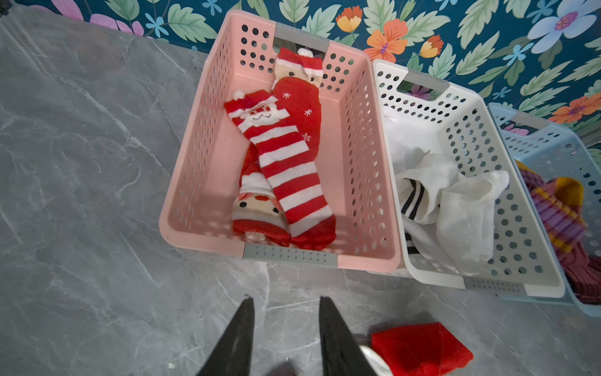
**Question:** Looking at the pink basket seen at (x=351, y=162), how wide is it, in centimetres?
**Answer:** 21.3

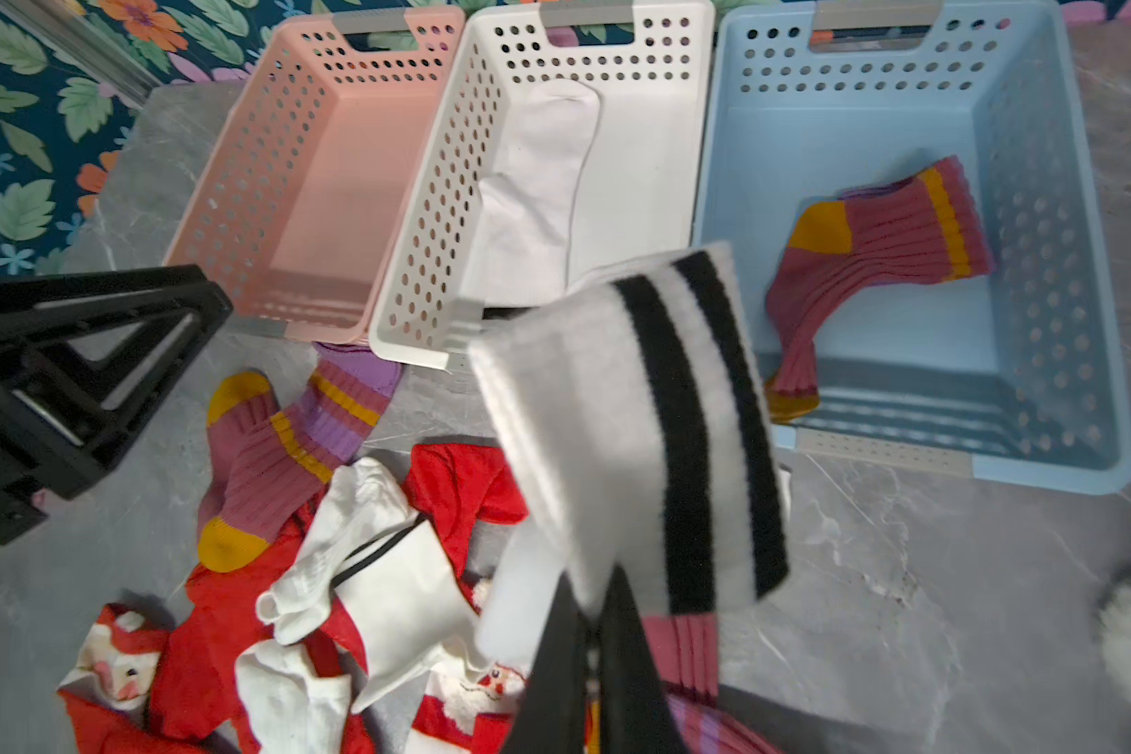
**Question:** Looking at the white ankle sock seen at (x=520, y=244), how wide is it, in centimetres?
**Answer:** 8.6

